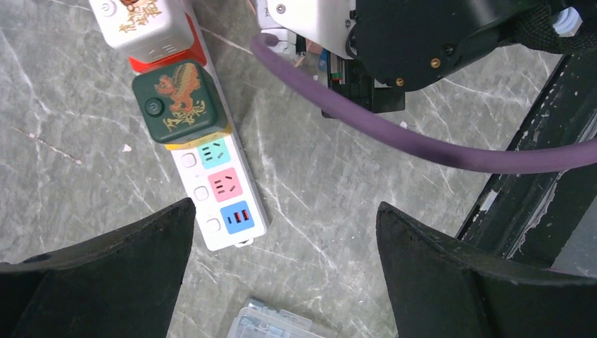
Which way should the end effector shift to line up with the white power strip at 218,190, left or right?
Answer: Left.
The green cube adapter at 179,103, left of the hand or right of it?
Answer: Left.
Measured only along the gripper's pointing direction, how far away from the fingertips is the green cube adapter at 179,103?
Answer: 11.0 centimetres.
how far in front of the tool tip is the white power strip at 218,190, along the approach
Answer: 13.0 centimetres.
